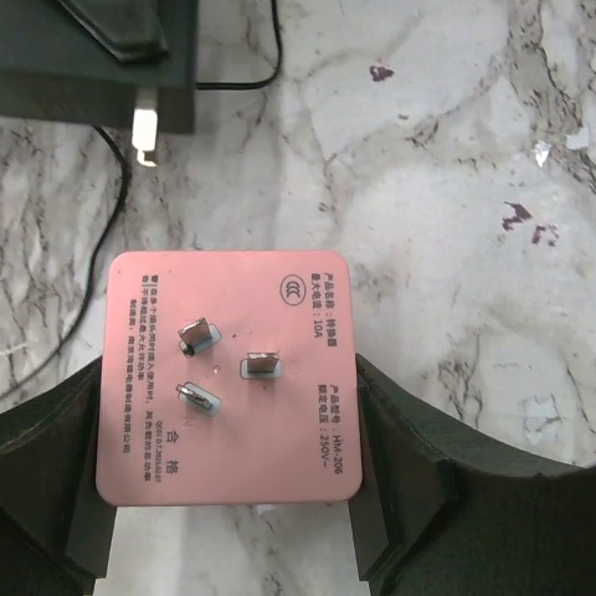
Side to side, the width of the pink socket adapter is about 5.8 centimetres.
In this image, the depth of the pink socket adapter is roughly 11.1 centimetres.
